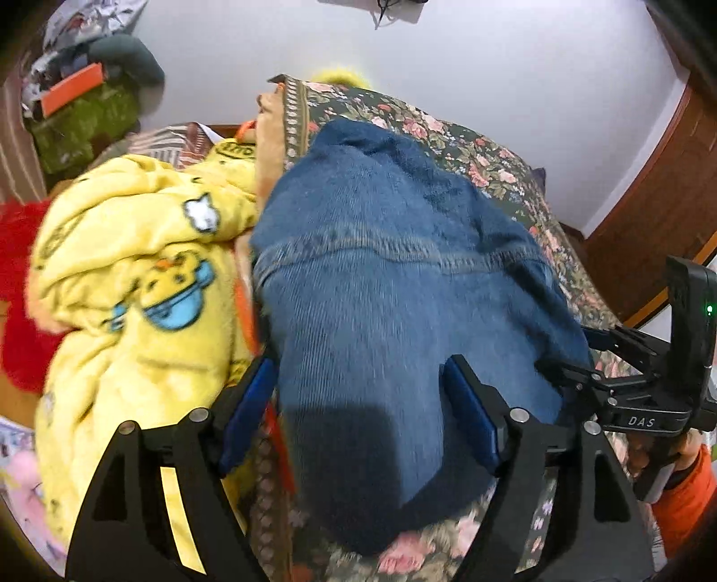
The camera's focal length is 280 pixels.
1. Can you see a large blue denim garment? Return a boolean.
true
2. What depth would a depth sensor at the camera report for pixel (225, 212) in cm? Digits only.
25.0
